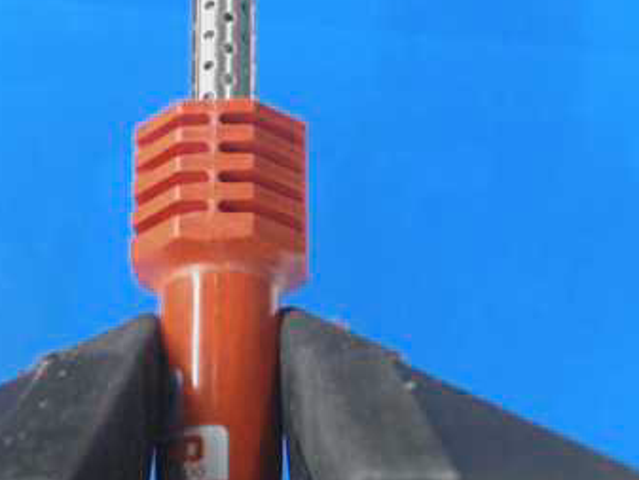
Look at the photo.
Give me the depth of point (334, 338). [mm] Reply in plain English.
Answer: I'd estimate 134 millimeters.
What distance separates the ribbed collar at (220, 194) from the camera in mm? Reply in plain English.
Answer: About 154 millimeters.
is point (19, 192) nearer to camera compared to point (220, 63)
(yes/no)
Answer: No.
Point (249, 137): more than 100 millimeters from the lens or not? (yes/no)
Answer: Yes.
Compute the depth of point (427, 169) in camera coordinates. [mm] Reply in plain English.
Answer: 369 millimeters, roughly.
What is the depth value of point (632, 397) in mm? Reply in plain English.
Answer: Roughly 325 millimeters.
Camera distance of point (160, 196) in mm? Reply in plain English.
Answer: 156 millimeters.
